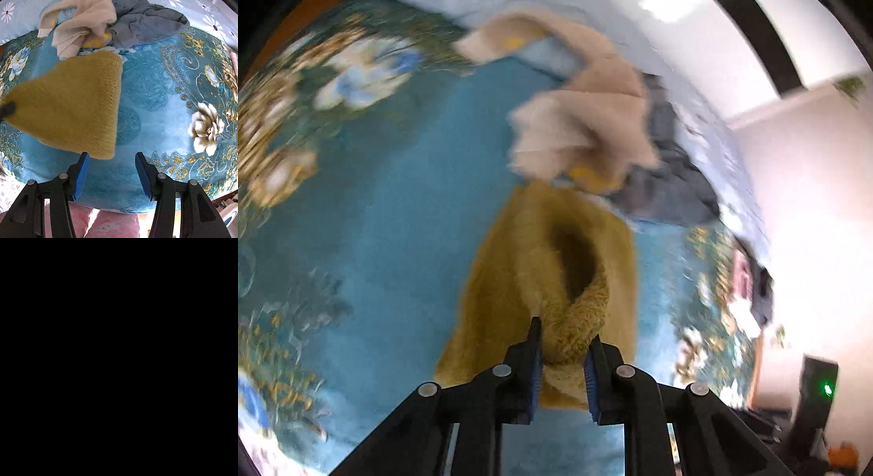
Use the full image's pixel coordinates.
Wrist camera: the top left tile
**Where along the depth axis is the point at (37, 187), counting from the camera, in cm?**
Relative to the camera, the point at (37, 187) sits at a depth of 5.5 cm.

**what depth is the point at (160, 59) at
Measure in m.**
From the lens, the point at (160, 59) is about 0.291 m away.

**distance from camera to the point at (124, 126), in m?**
Measured from the camera, the point at (124, 126) is 0.278 m away.

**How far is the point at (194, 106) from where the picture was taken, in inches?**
The estimated depth of the point at (194, 106) from the camera is 10.6 in.

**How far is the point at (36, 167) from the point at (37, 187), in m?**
The distance separating the point at (36, 167) and the point at (37, 187) is roughly 0.339 m.

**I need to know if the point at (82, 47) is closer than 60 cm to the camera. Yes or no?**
Yes

